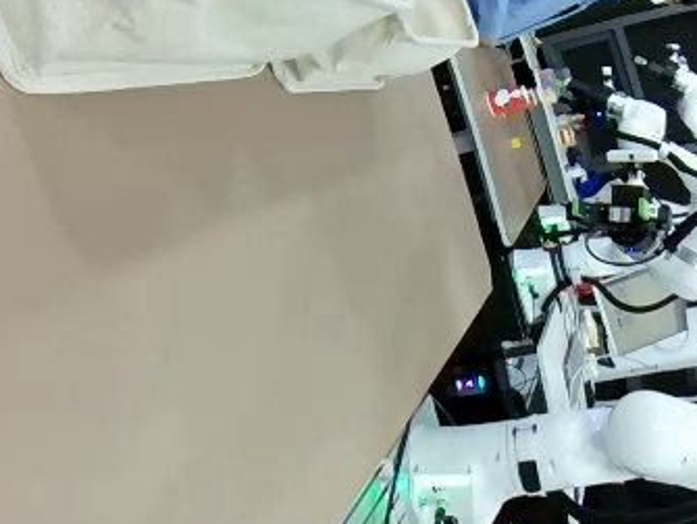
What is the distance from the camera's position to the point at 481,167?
6.273ft

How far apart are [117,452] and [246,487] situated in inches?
4.42

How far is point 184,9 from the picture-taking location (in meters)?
0.320

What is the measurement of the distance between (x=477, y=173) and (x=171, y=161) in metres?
1.559

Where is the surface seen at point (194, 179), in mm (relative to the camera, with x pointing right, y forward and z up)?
(-94, 458, 52)

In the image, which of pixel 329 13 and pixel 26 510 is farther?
pixel 329 13

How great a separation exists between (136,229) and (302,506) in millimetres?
215

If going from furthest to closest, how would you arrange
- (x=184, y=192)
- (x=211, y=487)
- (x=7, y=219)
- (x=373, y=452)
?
(x=373, y=452) > (x=184, y=192) > (x=211, y=487) > (x=7, y=219)

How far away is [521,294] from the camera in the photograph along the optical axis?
2.097 m

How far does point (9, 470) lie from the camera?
0.897ft

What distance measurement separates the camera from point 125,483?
33.4cm

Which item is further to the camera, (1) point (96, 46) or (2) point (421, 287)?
(2) point (421, 287)

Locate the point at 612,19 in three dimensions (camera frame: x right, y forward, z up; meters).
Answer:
(1.582, 4.187, 1.469)

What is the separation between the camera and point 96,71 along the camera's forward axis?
1.227 ft

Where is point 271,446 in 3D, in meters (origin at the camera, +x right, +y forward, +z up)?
(-0.048, 0.464, -0.116)

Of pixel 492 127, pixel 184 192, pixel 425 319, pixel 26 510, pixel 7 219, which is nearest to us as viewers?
pixel 26 510

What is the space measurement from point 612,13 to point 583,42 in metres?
0.260

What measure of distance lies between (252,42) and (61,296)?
0.617 ft

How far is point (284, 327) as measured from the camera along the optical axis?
517mm

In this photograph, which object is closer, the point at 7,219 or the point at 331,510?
the point at 7,219

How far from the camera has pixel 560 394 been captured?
93.22 inches

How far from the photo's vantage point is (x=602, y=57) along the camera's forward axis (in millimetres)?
4263

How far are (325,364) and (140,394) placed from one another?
221mm
